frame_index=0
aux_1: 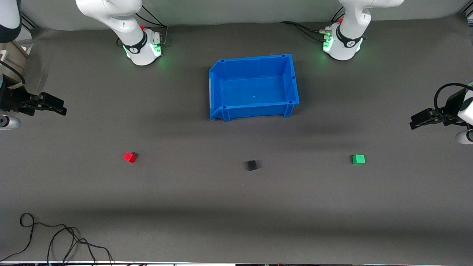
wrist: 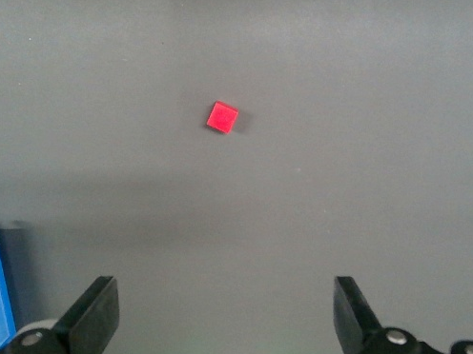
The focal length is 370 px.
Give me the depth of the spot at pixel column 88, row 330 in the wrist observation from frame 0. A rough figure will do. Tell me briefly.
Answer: Depth: 0.13 m.
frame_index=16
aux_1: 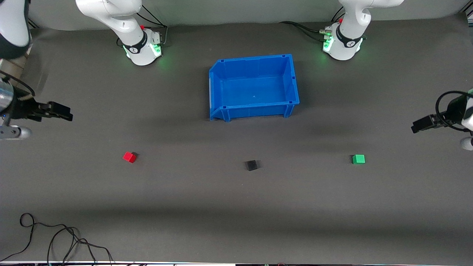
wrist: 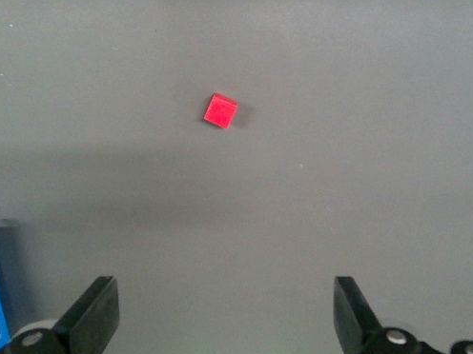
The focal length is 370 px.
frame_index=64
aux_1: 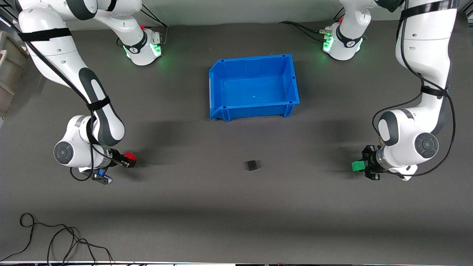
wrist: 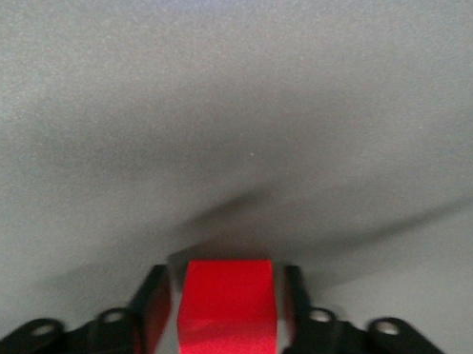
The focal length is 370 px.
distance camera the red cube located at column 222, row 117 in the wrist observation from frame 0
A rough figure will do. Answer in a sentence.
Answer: The depth is 0.54 m.
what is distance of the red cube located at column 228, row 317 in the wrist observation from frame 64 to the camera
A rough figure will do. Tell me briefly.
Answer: About 0.12 m from the camera.
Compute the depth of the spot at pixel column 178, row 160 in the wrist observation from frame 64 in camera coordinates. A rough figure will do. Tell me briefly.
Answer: Somewhere near 0.14 m.
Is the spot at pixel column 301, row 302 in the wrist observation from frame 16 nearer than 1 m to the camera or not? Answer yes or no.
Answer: yes
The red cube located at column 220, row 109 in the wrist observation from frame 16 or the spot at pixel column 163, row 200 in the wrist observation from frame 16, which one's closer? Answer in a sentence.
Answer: The closer one is the red cube located at column 220, row 109 in the wrist observation from frame 16.
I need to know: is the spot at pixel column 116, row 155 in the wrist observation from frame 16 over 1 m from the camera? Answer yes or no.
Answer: no
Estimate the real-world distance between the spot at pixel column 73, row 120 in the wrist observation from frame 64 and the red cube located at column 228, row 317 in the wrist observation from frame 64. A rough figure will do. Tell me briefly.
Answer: Just about 0.09 m.
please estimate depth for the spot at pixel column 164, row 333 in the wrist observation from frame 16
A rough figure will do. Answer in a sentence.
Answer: It's roughly 0.67 m from the lens.
